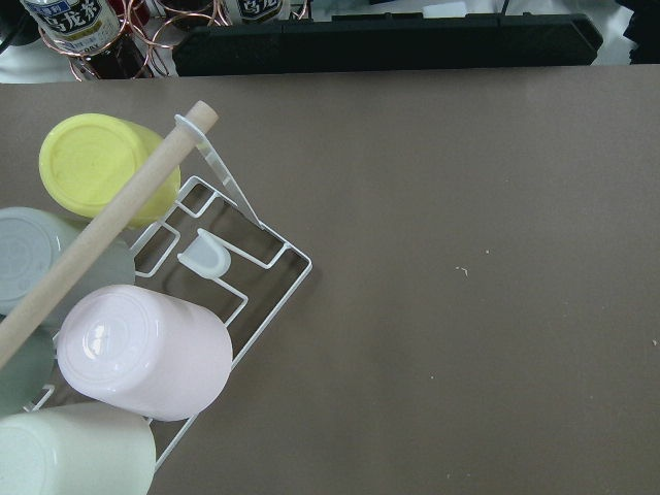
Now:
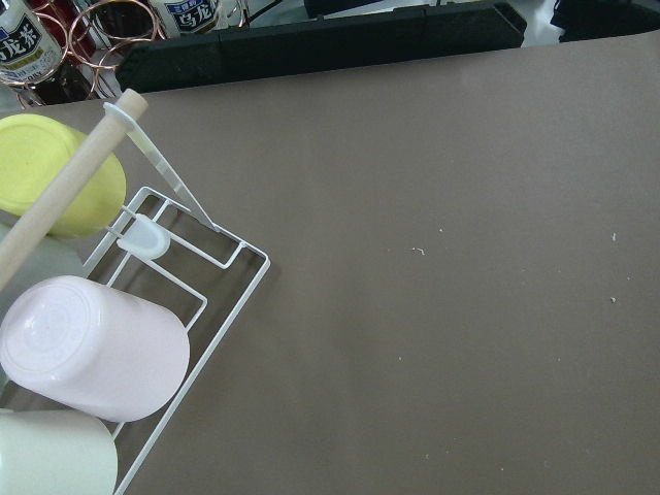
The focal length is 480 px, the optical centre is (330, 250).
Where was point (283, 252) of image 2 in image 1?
[325, 256]
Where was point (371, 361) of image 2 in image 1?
[403, 376]
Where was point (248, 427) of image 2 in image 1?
[276, 427]
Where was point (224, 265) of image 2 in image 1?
[266, 265]
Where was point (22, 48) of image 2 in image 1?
[81, 21]
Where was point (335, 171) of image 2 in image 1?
[386, 179]
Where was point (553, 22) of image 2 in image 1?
[626, 34]
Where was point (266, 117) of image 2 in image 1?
[321, 114]
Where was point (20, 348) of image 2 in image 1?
[79, 354]
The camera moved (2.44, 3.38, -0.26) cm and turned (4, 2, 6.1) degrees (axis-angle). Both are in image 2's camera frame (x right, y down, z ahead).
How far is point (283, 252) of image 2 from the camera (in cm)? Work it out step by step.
Same point in image 1: (325, 256)
Lens distortion: small
Without the rotation = (325, 256) rotated by (-4, -2, -6.1) degrees = (311, 291)
Disparity in y = 291 - 252 = 39 px
Pixels from centre = 291 - 250 = 41 px
Depth = (focal length × move down - pixels from centre × move ahead) / disparity = (480 × 3.38 - 41 × (-0.26)) / 39 = (1622.4 - (-10.66)) / 39 = 1633.06 / 39 = 41.9 cm
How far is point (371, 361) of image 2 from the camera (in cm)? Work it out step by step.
Same point in image 1: (403, 376)
Lens distortion: small
Without the rotation = (403, 376) rotated by (-4, -2, -6.1) degrees = (402, 404)
Disparity in y = 404 - 361 = 43 px
Pixels from centre = 404 - 250 = 154 px
Depth = (focal length × move down - pixels from centre × move ahead) / disparity = (480 × 3.38 - 154 × (-0.26)) / 43 = (1622.4 - (-40.04)) / 43 = 1662.44 / 43 = 38.7 cm
